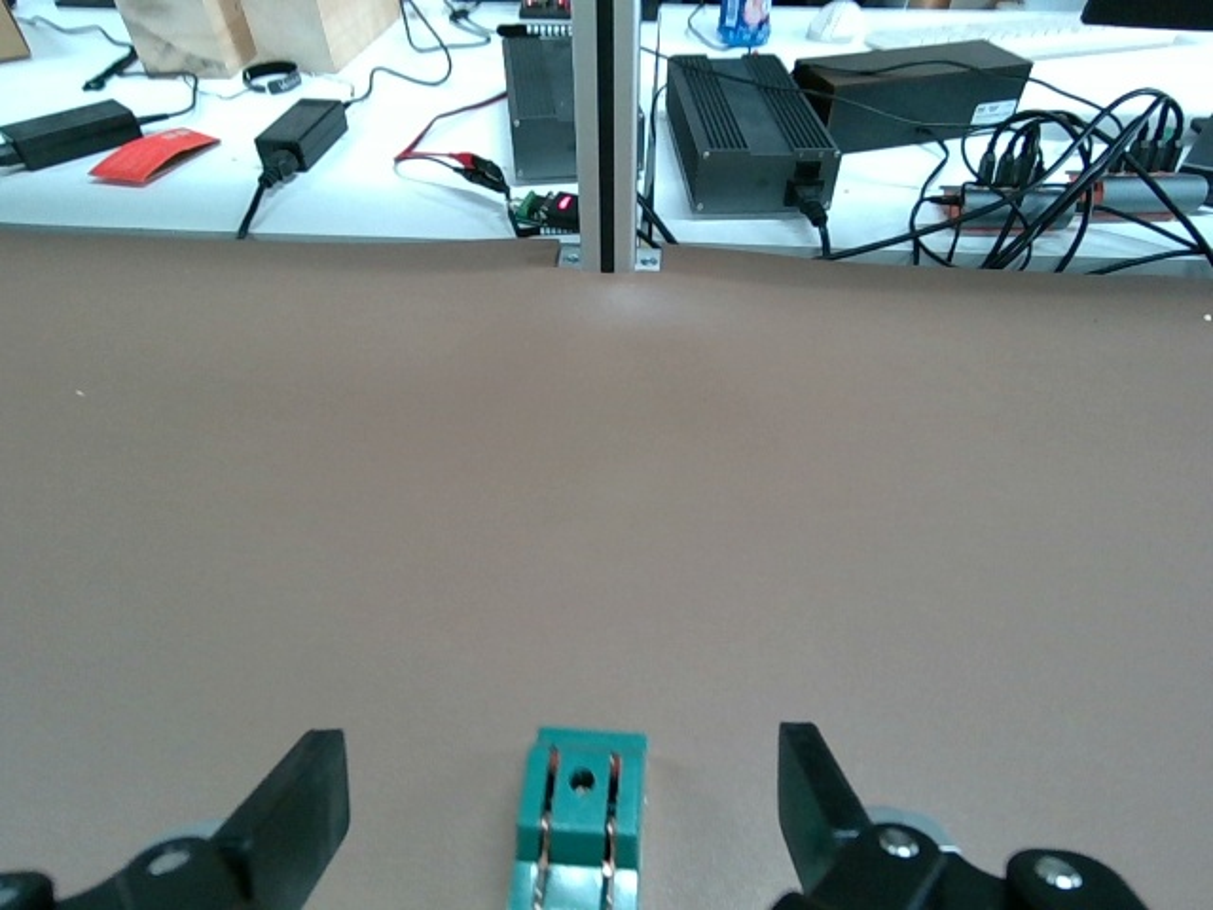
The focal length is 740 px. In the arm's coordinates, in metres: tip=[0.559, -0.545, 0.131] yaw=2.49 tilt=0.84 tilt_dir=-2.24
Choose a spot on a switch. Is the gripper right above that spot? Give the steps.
Switch: at (577, 821)
Going straight down, the gripper lands at: (580, 861)
Offset right in the image ≈ -0.001 m
Offset up in the image ≈ 0.010 m
Image right, in the arm's axes = (cos(yaw), sin(yaw)) = (cos(2.49), sin(2.49)) = (-0.795, 0.606)
Image up, in the arm's axes = (-sin(yaw), cos(yaw)) = (-0.606, -0.795)
Move = offset right × image right + offset up × image up = -0.001 × (-0.795, 0.606) + 0.010 × (-0.606, -0.795) = (-0.005, -0.009) m
Goal = tip + move = (0.559, -0.545) + (-0.005, -0.009) = (0.554, -0.554) m
Length of the move = √((-0.005)² + (-0.009)²) = 0.010 m
Lined up (within 0.02 m)? 0.010 < 0.02, so yes
